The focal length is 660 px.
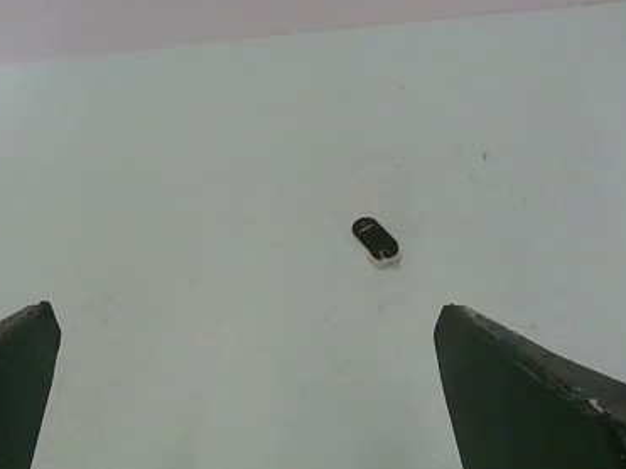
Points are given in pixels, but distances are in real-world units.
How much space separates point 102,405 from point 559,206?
1.256 ft

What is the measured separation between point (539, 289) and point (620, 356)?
0.229 feet

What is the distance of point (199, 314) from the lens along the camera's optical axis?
1.683ft

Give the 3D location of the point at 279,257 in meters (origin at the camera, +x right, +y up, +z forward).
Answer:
(-0.029, -0.019, 0.543)

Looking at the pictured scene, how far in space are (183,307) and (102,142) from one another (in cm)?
26.2

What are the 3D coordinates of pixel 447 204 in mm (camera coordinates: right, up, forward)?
(110, 24, 556)

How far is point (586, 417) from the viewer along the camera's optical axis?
8.7 cm

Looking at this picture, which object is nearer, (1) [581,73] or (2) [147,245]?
(2) [147,245]

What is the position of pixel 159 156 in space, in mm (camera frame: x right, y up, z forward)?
(-156, 79, 658)

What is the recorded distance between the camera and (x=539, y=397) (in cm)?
10.0

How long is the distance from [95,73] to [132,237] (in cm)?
30.5

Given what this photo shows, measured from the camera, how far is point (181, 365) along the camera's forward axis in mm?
483

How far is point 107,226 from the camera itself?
59.7 centimetres

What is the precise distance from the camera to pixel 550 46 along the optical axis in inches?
26.89

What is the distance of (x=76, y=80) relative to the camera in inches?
30.97

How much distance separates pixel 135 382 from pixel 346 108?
341 millimetres

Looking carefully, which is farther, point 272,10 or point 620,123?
point 272,10

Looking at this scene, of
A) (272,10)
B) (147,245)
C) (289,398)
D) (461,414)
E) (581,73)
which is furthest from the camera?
(272,10)

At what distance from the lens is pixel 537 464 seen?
100 mm

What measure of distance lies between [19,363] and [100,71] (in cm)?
73.5

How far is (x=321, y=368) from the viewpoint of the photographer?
1.532ft

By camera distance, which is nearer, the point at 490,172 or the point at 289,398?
the point at 289,398

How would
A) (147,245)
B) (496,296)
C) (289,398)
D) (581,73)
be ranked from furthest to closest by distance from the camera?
1. (581,73)
2. (147,245)
3. (496,296)
4. (289,398)
